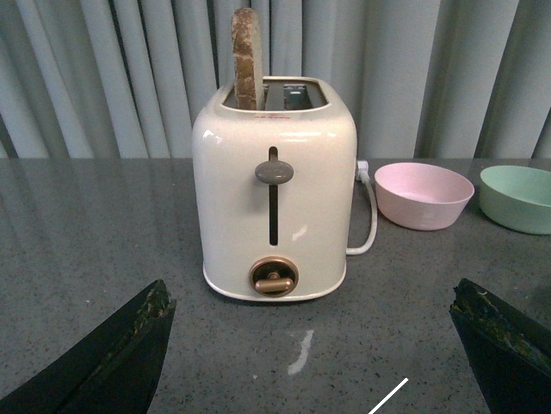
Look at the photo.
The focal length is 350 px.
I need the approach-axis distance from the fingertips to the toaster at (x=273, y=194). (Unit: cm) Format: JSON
{"answer_cm": 13.2}
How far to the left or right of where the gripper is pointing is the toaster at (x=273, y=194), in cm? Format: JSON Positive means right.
{"right_cm": -1.0}
